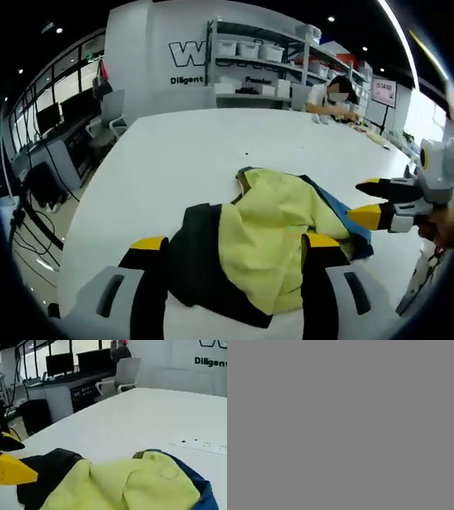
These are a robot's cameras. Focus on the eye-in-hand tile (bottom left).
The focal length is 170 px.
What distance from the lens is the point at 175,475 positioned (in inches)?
9.03

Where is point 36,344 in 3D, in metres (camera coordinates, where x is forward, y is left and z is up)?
(4.730, 2.740, 2.706)

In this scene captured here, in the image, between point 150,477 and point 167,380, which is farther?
point 167,380

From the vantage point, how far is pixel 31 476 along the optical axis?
0.520 feet

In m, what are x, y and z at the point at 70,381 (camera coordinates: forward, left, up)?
(2.073, 0.569, 0.562)

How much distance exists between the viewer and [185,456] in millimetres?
334

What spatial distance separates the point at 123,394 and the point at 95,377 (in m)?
1.528

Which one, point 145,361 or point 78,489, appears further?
point 145,361

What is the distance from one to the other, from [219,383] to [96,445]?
2395 mm

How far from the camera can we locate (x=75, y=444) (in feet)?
1.475

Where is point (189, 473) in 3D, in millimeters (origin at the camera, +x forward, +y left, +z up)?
(258, -130, -83)

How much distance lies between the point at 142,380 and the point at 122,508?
8.206 feet

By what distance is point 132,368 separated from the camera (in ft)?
6.840

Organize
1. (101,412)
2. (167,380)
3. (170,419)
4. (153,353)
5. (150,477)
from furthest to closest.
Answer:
(153,353) → (167,380) → (101,412) → (170,419) → (150,477)

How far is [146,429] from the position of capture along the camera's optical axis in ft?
1.569

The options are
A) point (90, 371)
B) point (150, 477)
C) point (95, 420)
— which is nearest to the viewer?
point (150, 477)

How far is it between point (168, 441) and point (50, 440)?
0.352 metres

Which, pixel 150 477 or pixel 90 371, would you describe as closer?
pixel 150 477

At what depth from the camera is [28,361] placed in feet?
16.925

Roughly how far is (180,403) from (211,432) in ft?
0.987

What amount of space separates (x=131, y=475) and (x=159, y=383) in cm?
94.5

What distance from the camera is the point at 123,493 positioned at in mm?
226

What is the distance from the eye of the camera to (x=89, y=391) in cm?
230.0
